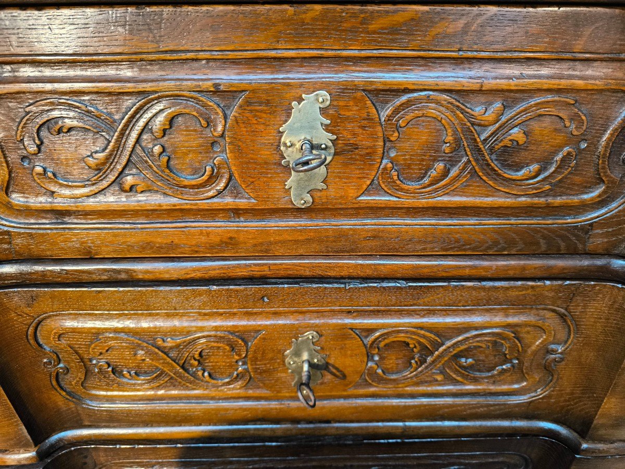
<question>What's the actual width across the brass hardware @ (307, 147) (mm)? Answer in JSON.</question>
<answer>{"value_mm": 59}</answer>
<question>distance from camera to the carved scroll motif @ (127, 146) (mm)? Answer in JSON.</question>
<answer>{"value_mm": 586}</answer>
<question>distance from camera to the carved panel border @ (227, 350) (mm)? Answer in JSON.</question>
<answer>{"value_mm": 711}</answer>
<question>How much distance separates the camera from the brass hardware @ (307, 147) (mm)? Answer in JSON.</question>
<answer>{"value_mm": 578}</answer>
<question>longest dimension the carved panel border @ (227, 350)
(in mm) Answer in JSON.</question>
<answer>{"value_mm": 700}</answer>
